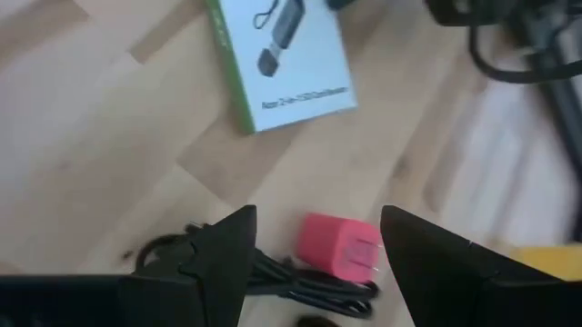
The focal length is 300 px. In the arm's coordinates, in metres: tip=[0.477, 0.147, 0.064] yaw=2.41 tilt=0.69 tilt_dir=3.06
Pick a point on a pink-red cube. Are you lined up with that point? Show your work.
Pink-red cube: at (338, 246)
Spot straight below the gripper: (241, 201)
Gap right in the image ≈ 0.042 m
Gap up in the image ≈ -0.024 m
Image right, in the arm's axes = (cos(yaw), sin(yaw)) = (cos(2.41), sin(2.41)) = (-0.744, 0.668)
Image up, in the arm's axes = (-sin(yaw), cos(yaw)) = (-0.668, -0.744)
Move = gap right · image right + gap up · image up = 0.042 · (-0.744, 0.668) + (-0.024) · (-0.668, -0.744) = (-0.015, 0.046) m
Target = tip + move = (0.477, 0.147) + (-0.015, 0.046) = (0.462, 0.193) m
Distance to move = √((-0.015)² + 0.046²) = 0.048 m
Lined up (within 0.02 m)? 0.048 ≥ 0.02, so no
